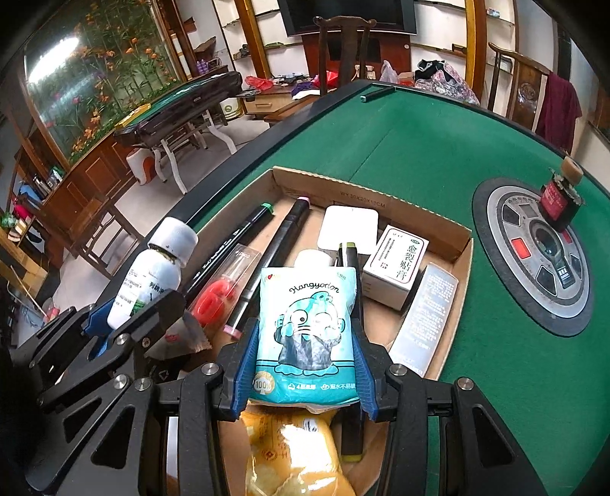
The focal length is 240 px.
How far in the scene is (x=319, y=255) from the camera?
160mm

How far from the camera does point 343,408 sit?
11.6 centimetres

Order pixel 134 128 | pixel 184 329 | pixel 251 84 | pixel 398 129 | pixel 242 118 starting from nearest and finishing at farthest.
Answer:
pixel 184 329, pixel 398 129, pixel 134 128, pixel 251 84, pixel 242 118

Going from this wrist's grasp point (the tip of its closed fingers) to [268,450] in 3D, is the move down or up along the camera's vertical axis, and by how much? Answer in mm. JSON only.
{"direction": "down", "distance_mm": 59}

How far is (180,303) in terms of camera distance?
0.396ft

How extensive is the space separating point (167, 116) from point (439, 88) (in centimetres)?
177.4

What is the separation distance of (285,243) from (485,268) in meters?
0.18

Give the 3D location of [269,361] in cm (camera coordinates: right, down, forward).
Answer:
(-1.4, 4.2, 9.5)

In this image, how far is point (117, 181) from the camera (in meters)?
1.92

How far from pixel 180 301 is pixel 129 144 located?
70.45 inches

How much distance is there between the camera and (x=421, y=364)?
0.366 feet

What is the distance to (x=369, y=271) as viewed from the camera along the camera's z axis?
0.14 meters

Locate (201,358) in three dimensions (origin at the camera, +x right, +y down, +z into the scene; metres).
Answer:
(-0.078, 0.073, 0.161)

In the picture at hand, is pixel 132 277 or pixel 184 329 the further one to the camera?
pixel 184 329

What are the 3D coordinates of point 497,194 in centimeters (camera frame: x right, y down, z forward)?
(24.1, -8.5, 20.3)

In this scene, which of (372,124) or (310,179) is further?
(372,124)

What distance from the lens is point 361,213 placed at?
185mm

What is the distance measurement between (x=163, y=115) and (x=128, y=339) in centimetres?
148.9

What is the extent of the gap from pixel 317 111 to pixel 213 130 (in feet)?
5.35

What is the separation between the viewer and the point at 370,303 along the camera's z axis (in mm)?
165

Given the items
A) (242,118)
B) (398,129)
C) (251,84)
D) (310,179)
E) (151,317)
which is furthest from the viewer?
(242,118)

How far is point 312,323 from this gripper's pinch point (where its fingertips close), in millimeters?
30

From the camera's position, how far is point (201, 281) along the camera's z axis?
188mm

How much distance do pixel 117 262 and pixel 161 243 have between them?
5.922ft

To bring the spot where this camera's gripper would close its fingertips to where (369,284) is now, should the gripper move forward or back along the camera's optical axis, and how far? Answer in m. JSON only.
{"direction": "forward", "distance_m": 0.022}

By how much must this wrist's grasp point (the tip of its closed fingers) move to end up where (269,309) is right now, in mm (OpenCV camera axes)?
(-16, -15, -19)

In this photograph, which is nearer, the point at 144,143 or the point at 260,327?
the point at 260,327
